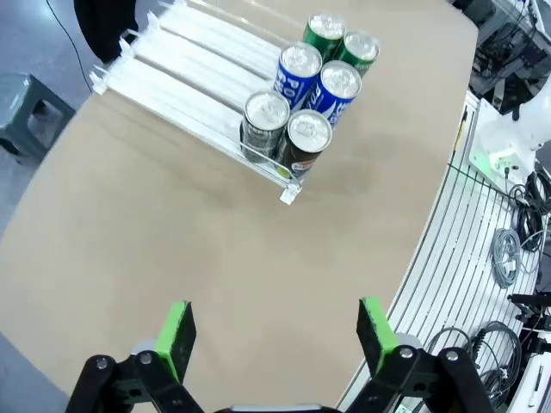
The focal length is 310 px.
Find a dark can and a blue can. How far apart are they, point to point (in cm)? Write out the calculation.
Dark can: at (308, 133), depth ≈ 34.2 cm
Blue can: at (299, 68), depth ≈ 33.6 cm
Offset in the image plane ≈ 8.0 cm
Depth offset = 34.2 − 33.6 = 0.6 cm
Distance = √(offset in the image plane² + depth offset²) = √(8.0² + 0.6²) = 8.0 cm
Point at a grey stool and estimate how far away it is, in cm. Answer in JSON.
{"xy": [23, 95], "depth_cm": 85.9}
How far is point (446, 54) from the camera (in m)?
0.579
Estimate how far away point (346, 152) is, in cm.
48.4
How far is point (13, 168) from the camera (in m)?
1.171
